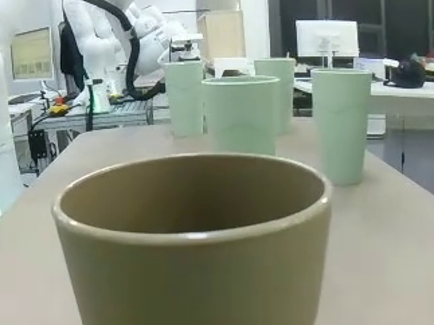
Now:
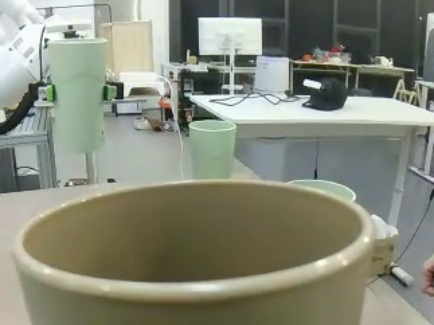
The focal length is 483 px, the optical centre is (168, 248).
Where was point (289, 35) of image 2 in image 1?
[387, 41]
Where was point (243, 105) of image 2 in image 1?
hidden
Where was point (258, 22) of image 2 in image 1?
[353, 25]
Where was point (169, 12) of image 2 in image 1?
[269, 18]
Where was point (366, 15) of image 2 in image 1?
out of view
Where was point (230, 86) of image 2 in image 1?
hidden
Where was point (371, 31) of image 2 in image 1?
out of view
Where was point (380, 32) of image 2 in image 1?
out of view
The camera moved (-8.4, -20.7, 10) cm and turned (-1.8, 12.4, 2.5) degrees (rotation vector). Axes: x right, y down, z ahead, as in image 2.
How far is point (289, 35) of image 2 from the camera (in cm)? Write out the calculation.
In image 1: (387, 41)
Lens distortion: too large to triangulate
Depth by eye ≈ 577.7 cm
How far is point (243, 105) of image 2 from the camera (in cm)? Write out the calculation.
In image 1: hidden, so can't triangulate
Depth by eye ≈ 200.0 cm
